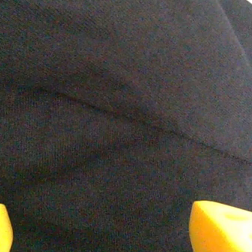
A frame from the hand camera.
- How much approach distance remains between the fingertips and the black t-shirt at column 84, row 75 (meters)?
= 0.019
